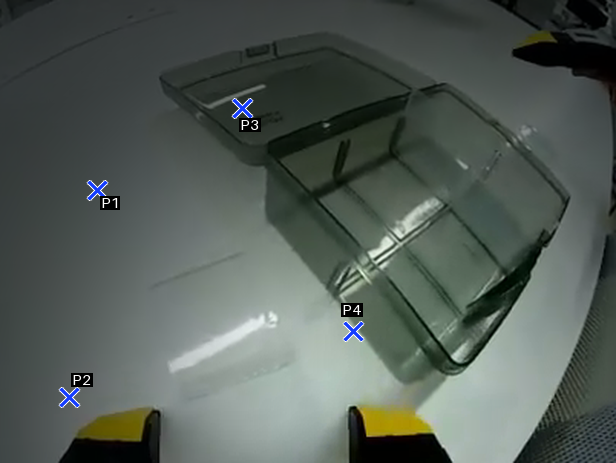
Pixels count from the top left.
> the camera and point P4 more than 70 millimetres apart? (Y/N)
Y
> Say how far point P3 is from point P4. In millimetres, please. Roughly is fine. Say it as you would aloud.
One hundred thirty-five millimetres
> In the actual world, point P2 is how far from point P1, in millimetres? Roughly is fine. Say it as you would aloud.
One hundred twenty millimetres
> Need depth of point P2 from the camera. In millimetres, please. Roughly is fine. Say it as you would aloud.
Ninety-nine millimetres
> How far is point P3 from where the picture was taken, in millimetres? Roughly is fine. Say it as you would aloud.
One hundred seventy-seven millimetres
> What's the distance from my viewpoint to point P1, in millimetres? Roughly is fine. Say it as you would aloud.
One hundred sixty-three millimetres
